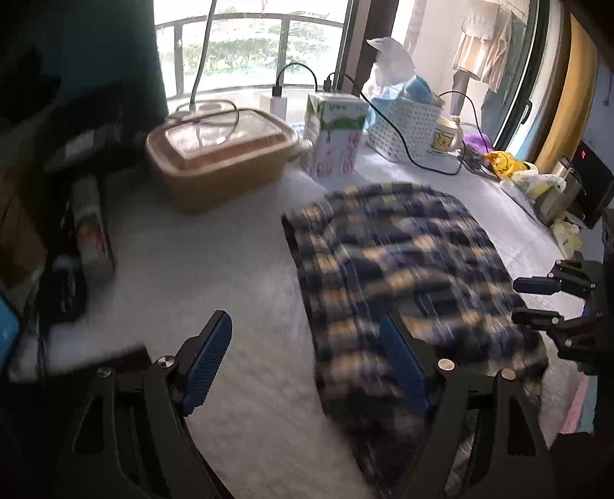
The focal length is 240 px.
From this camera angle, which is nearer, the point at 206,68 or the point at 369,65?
the point at 369,65

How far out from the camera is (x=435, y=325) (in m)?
0.124

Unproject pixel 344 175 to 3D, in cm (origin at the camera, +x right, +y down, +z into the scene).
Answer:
(5.5, -10.8, 30.7)

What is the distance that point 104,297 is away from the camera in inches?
5.87

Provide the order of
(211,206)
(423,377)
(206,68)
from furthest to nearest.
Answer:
(206,68) > (211,206) > (423,377)

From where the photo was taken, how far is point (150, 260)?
0.597 feet

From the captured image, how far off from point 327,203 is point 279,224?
5.9 centimetres

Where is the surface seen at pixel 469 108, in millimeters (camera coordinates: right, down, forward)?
(1301, -1146, 1238)

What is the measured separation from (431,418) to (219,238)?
0.208m

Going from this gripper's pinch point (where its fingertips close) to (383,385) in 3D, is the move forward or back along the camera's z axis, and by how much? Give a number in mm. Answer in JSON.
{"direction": "back", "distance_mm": 27}

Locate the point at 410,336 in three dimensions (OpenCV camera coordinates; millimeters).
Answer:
(44, 34, 86)

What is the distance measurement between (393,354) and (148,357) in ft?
0.521

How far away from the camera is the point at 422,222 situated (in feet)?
0.657

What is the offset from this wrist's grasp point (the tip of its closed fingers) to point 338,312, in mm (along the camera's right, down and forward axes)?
(20, 0, 6)

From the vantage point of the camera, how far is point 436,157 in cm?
39.9

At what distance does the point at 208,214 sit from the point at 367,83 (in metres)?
0.338

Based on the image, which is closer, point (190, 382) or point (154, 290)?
point (190, 382)

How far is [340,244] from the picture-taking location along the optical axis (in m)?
0.167

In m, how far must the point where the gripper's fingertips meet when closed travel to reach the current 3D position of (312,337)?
0.041

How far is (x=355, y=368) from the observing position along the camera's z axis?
112 mm

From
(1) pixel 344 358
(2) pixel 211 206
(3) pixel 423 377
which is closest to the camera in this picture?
(3) pixel 423 377

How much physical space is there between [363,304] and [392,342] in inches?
1.82

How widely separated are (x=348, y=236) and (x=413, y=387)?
12.1 cm

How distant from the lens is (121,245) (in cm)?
18.5

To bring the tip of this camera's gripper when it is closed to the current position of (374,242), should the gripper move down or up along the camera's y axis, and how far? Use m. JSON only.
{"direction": "up", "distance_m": 0.044}

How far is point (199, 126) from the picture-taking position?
8.67 inches
